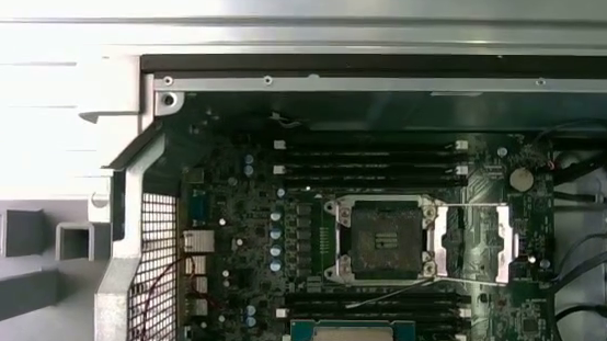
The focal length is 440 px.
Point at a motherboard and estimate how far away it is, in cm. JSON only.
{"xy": [420, 228], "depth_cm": 36.1}
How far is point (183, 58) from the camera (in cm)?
21.4
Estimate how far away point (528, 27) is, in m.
0.391
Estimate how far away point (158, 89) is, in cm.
21.6
